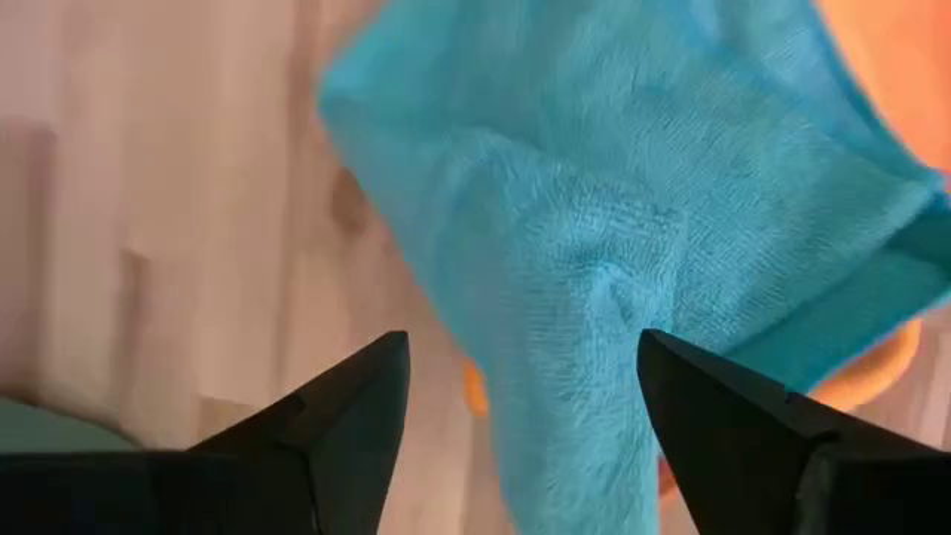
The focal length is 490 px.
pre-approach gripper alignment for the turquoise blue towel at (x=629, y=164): Right: 4 centimeters, up: 3 centimeters.
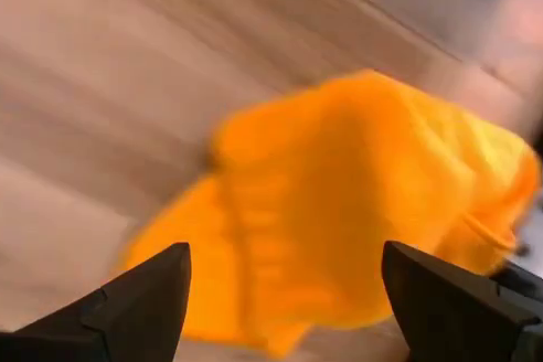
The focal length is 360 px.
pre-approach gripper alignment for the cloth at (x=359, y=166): Right: 4 centimeters, up: 1 centimeter.
